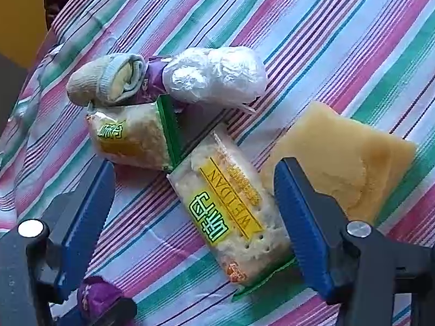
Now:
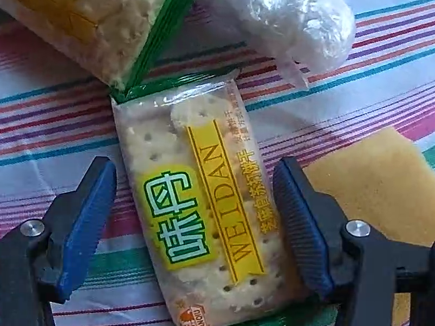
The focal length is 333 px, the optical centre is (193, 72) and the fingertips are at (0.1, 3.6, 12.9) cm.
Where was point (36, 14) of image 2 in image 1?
[117, 154]
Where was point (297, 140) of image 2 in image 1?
[272, 144]
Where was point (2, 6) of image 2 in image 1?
[104, 159]
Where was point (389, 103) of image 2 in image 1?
[325, 83]
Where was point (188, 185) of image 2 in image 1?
[207, 197]
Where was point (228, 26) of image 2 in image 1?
[201, 106]
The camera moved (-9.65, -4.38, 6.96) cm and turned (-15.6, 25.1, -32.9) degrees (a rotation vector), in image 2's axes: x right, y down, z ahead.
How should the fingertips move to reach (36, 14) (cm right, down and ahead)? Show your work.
Match in image 1: (117, 154)
Lens distortion: large, but it has little effect on this depth
With the camera's turn undone = (117, 154) rotated by (15.6, -25.1, 32.9) degrees = (-72, -42)
Parallax in x = -72 - 36 = -108 px
Pixels from centre = -72 - 193 = -265 px
Depth = (focal length * move right - pixels from centre * move ahead) / parallax = (333 * (-9.65) - (-265) * 6.96) / (-108) = (-3213.45 - (-1844.4)) / (-108) = -1369.05 / (-108) = 12.7 cm
Right of the camera ≈ -6.6 cm
Down from the camera ≈ -2.5 cm
Offset = (right, down, depth) - fingertips = (-6.6, -2.5, 12.7) - (0.1, 3.6, 12.9) = (-6.7, -6.1, -0.2) cm
Is that point where the fingertips would close? no
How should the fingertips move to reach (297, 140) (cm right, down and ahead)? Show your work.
Match in image 1: (272, 144)
Lens distortion: small
With the camera's turn undone = (272, 144) rotated by (15.6, -25.1, 32.9) degrees = (105, 45)
Parallax in x = 105 - 297 = -192 px
Pixels from centre = 105 - 193 = -88 px
Depth = (focal length * move right - pixels from centre * move ahead) / parallax = (333 * (-9.65) - (-88) * 6.96) / (-192) = (-3213.45 - (-612.48)) / (-192) = -2600.97 / (-192) = 13.5 cm
Right of the camera ≈ 4.4 cm
Down from the camera ≈ 2.9 cm
Offset = (right, down, depth) - fingertips = (4.4, 2.9, 13.5) - (0.1, 3.6, 12.9) = (4.3, -0.7, 0.6) cm
Is that point where the fingertips would close? maybe
